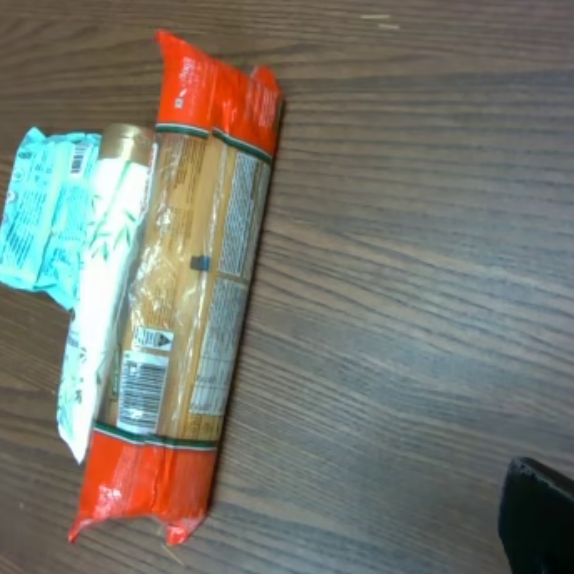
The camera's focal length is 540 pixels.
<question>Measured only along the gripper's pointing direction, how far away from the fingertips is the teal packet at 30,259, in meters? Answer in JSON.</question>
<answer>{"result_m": 0.282}</answer>
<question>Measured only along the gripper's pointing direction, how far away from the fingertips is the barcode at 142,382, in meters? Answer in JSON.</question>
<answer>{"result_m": 0.184}</answer>
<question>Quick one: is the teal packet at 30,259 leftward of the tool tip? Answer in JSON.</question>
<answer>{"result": true}</answer>
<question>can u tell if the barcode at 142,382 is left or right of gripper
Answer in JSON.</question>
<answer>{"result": "left"}</answer>
